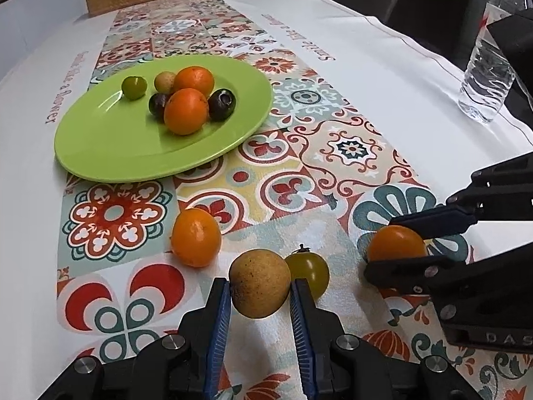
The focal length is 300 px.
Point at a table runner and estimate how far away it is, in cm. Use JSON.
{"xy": [317, 178], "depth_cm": 21.9}
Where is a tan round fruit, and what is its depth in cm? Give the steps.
Position in the image: (259, 274)
Endpoints: (256, 249), (265, 317)
Apparent size = √((265 - 256)² + (317 - 249)²) = 69 px
Real size ≈ 2.8 cm
Distance = focal length · real size / apparent size = 300 · 2.8 / 69 = 12.2 cm
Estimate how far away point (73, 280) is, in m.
0.166
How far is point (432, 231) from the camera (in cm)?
15.5
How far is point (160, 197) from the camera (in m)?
0.210
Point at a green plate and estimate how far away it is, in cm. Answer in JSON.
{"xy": [109, 137], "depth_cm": 24.8}
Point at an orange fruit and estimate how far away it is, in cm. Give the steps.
Position in the image: (194, 239)
Endpoints: (189, 266), (203, 210)
Apparent size = √((203 - 189)² + (266 - 210)²) = 58 px
Real size ≈ 3.3 cm
Distance = focal length · real size / apparent size = 300 · 3.3 / 58 = 17.1 cm
